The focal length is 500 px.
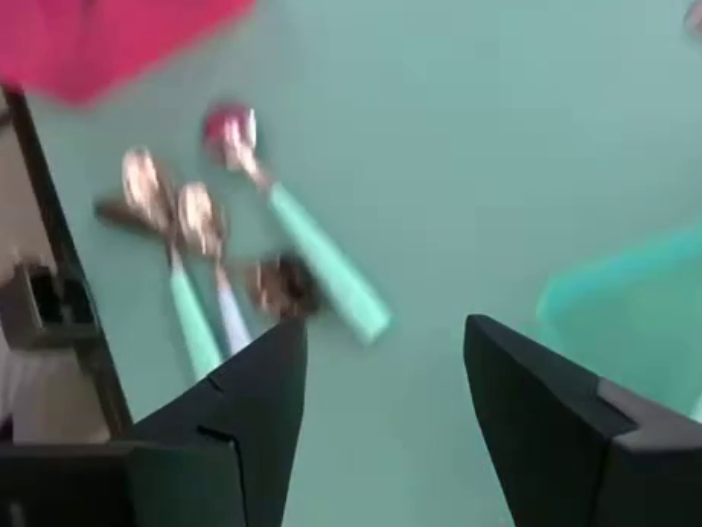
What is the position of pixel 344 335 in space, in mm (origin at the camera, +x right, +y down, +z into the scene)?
(-4, 41, 286)

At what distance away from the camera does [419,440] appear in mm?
265

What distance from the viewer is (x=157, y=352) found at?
1.023 feet

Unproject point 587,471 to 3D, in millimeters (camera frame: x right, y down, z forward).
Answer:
(31, 27, 65)

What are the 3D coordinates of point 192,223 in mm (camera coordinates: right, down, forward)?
(-99, -25, 311)

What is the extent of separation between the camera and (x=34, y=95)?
1.248ft

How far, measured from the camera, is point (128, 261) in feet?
1.084

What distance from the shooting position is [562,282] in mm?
263

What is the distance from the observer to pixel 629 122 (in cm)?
27.2

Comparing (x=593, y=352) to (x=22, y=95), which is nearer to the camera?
(x=593, y=352)

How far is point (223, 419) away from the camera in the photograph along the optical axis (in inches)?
2.47

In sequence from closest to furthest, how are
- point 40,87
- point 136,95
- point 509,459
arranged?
point 509,459 < point 40,87 < point 136,95

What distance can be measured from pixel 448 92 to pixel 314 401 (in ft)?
0.656

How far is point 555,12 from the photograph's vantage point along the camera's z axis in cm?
29.7

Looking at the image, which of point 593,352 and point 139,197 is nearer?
point 593,352

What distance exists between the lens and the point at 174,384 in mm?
305

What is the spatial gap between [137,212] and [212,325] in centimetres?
9.1

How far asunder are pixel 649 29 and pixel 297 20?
218 millimetres

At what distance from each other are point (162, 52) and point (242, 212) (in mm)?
146

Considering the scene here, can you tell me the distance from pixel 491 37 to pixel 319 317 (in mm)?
200

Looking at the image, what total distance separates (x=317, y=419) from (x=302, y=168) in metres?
0.152

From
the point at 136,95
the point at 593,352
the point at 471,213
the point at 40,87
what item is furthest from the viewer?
the point at 136,95
